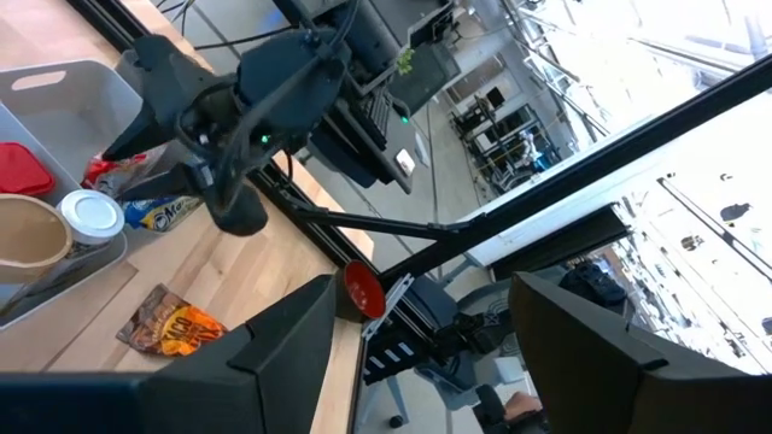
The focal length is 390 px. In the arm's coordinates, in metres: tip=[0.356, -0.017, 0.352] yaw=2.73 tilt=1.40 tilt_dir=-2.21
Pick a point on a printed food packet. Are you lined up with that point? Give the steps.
Printed food packet: pixel (170, 327)
Going straight down, the gripper lands: below the image
Error right in the image ≈ 0.055 m
Error up in the image ≈ 0.199 m
Image right, in the arm's axes = (cos(yaw), sin(yaw)) = (cos(2.73), sin(2.73)) = (-0.916, 0.400)
Image up, in the arm's axes = (-sin(yaw), cos(yaw)) = (-0.400, -0.916)
Move = error right × image right + error up × image up = 0.055 × (-0.916, 0.400) + 0.199 × (-0.400, -0.916) = (-0.130, -0.160) m
Goal = tip + move = (0.356, -0.017) + (-0.130, -0.160) = (0.226, -0.177) m
Length of the move = √((-0.130)² + (-0.160)²) = 0.206 m
Lined up (within 0.02 m)? 0.206 ≥ 0.02, so no
